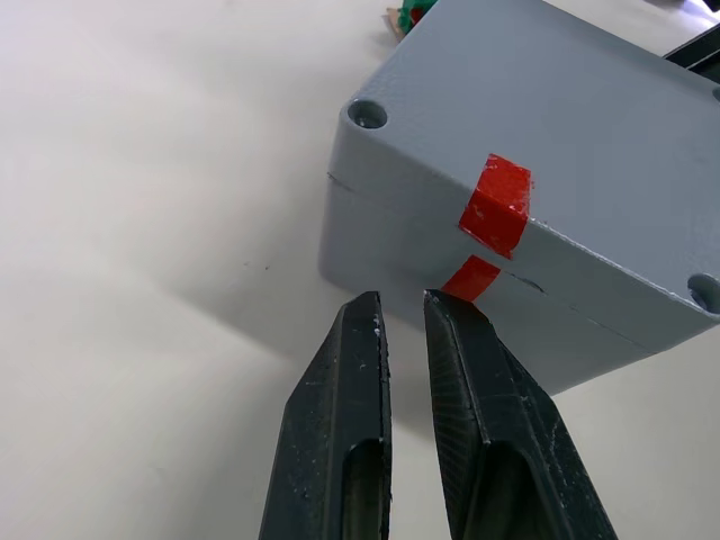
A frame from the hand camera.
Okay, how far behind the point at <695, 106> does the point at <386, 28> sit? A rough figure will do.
9 centimetres
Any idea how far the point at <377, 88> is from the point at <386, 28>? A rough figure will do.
13 centimetres
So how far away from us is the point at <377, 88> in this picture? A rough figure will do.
8 centimetres
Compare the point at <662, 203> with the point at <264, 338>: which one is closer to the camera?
the point at <662, 203>
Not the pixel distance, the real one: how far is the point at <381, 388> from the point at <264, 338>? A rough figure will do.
6 centimetres
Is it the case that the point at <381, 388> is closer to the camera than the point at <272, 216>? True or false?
true
